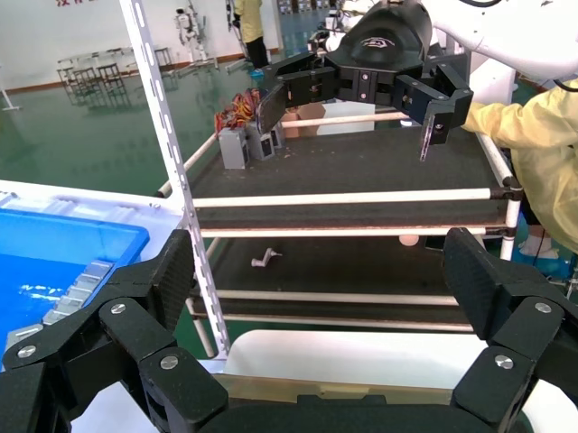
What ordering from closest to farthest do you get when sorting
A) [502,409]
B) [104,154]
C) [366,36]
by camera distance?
[502,409], [366,36], [104,154]

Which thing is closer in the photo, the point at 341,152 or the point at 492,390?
the point at 492,390

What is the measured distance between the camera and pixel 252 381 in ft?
2.178

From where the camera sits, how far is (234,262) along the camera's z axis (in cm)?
160.7

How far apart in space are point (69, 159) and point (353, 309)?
367.4 centimetres

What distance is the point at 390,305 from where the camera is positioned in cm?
135.0

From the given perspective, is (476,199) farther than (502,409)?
Yes

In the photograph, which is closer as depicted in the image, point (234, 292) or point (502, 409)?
point (502, 409)

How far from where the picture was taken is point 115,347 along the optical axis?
10.2cm

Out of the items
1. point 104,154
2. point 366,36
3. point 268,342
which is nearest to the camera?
point 366,36

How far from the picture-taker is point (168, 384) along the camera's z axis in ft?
0.261

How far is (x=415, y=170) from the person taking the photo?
1.290 m

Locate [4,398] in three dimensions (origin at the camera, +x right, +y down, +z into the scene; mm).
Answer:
(-57, 36, 78)

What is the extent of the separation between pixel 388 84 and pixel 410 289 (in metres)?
1.188

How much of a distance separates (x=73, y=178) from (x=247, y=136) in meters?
2.779

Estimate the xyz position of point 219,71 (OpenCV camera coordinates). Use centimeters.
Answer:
(-108.1, -224.8, 612.0)

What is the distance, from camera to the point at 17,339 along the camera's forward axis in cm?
42.6

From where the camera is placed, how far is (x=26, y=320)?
46.6 cm

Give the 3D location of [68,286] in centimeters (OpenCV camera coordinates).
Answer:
(-28.9, 9.2, 51.4)

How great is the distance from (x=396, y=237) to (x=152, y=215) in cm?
120.1

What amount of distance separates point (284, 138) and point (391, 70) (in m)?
1.510

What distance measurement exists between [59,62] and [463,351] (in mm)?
6516

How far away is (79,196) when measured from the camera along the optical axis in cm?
70.4
